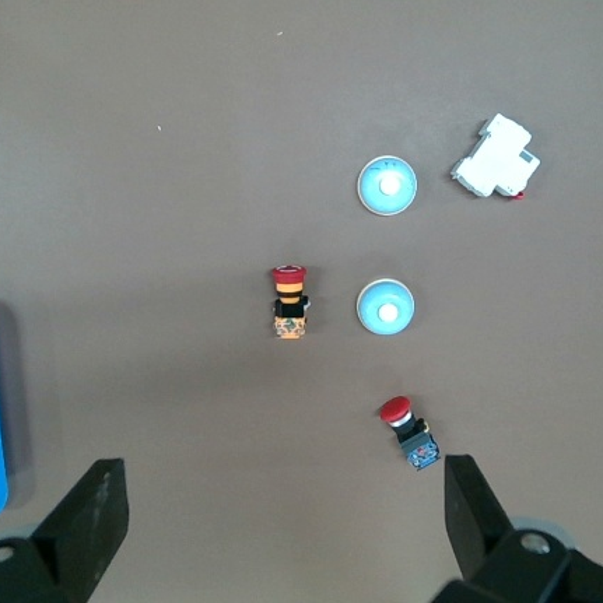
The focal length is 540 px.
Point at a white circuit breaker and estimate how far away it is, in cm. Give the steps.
Position in the image: (500, 165)
Opposite edges: (477, 195), (524, 129)
Size in pixels = √((524 − 477)² + (195 − 129)²) = 81 px
Real size ≈ 8.1 cm
Depth = focal length × real size / size in pixels = 540 × 8.1 / 81 = 54.0 cm
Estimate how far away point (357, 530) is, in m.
0.65
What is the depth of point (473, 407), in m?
0.63
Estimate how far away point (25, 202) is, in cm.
61.1
